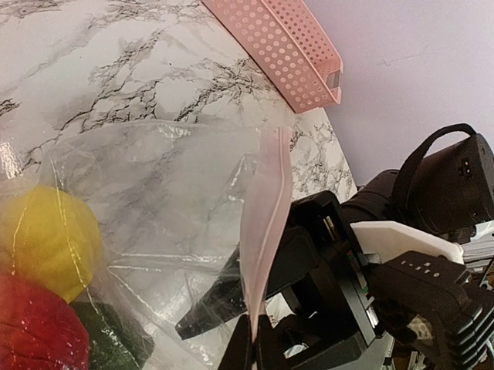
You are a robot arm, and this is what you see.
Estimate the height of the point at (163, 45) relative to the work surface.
Its height is 0.0 centimeters.

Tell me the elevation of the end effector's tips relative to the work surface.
The tips are 15.0 centimeters up.

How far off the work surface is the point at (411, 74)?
Its height is 22.1 centimeters.

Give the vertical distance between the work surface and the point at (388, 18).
Its height is 22.8 centimeters.

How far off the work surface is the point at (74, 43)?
It's 0.0 centimeters up.

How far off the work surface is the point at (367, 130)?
It's 6.7 centimeters up.

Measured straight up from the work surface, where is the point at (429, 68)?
Its height is 26.6 centimeters.

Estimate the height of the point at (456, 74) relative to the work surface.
Its height is 32.4 centimeters.

